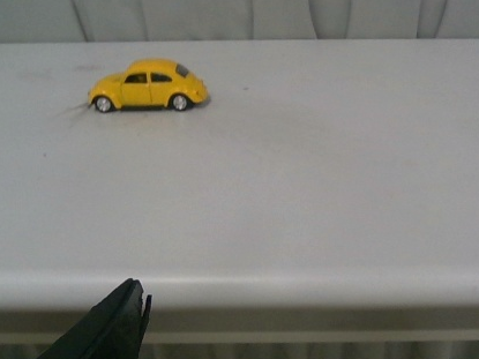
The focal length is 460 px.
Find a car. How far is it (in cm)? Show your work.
Position in the image: (163, 83)
Edge pixels: (93, 86), (203, 83)
Span in the image = sqrt((203 - 93)^2 + (86 - 83)^2) = 110 px
Actual span: about 11.5 cm
Depth = focal length * actual span / span in the image = 460 * 11.5 / 110 = 48.1 cm
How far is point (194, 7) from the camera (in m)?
0.652
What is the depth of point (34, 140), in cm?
44.6
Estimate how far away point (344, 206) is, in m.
0.344
